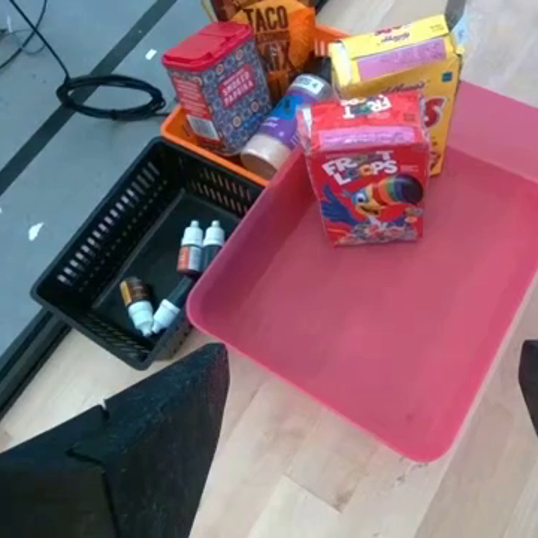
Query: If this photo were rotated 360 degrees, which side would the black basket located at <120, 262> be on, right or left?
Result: left
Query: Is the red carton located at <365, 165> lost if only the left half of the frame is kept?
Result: yes
